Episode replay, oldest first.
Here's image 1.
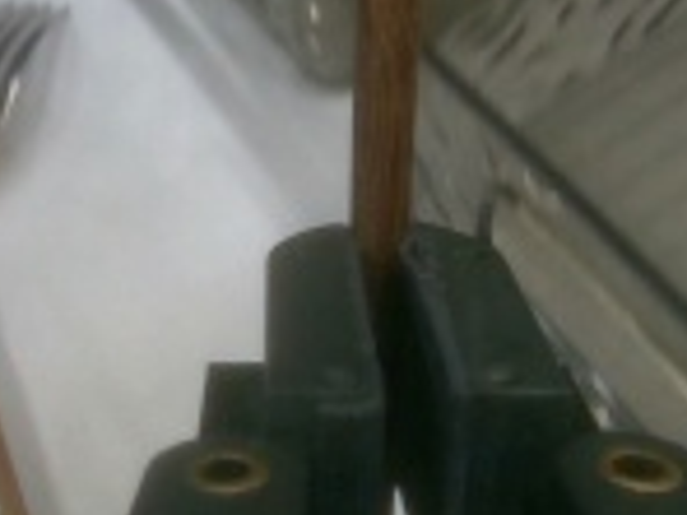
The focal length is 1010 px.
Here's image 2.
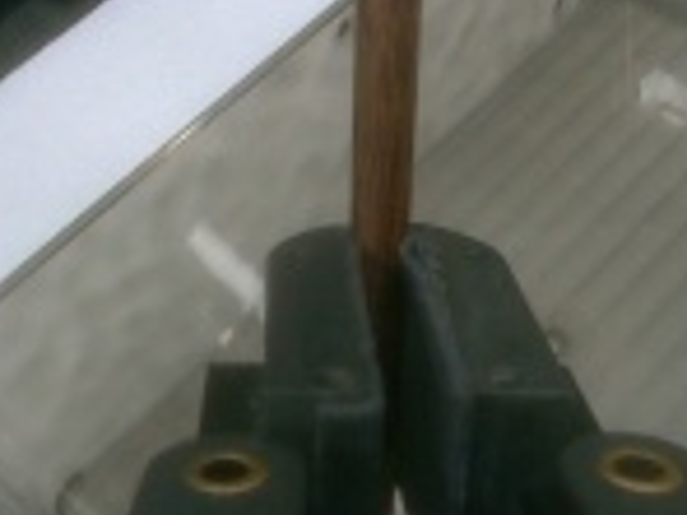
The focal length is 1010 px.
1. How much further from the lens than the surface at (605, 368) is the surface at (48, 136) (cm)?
9.3cm
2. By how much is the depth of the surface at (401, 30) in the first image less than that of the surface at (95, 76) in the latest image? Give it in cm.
28.5cm
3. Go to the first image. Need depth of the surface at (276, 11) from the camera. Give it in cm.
25.1cm
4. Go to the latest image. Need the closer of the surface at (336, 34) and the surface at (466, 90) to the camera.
The surface at (336, 34)
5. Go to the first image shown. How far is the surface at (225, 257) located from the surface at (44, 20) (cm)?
8.7cm
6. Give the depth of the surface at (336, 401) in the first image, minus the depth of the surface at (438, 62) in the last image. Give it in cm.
-23.3cm
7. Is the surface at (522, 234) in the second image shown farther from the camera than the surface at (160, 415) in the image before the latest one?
Yes
